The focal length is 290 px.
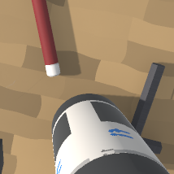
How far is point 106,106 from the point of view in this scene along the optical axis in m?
0.187

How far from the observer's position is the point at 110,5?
0.197 metres

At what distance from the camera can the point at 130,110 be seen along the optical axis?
0.721ft

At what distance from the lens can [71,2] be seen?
0.629 feet

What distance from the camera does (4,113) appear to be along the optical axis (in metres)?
0.205

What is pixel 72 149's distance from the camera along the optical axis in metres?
0.146

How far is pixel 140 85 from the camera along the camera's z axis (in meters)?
0.216
